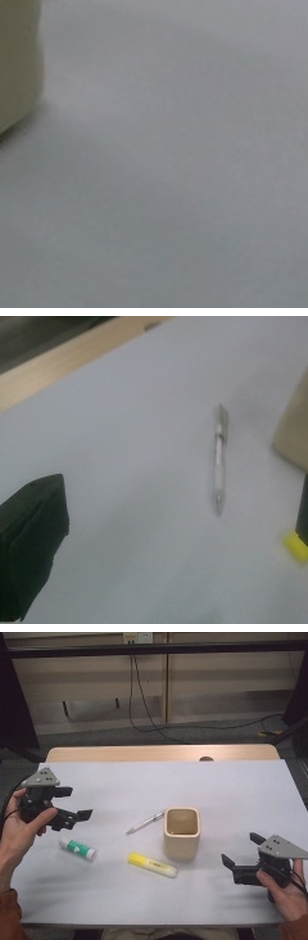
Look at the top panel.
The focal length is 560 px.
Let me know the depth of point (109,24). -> The depth is 0.262 meters.
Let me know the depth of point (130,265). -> The depth is 0.164 meters.
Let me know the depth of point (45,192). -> The depth is 0.182 meters.
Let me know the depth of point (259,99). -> The depth is 0.227 meters.
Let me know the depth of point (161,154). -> The depth is 0.200 meters.
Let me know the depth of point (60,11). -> The depth is 0.269 meters.
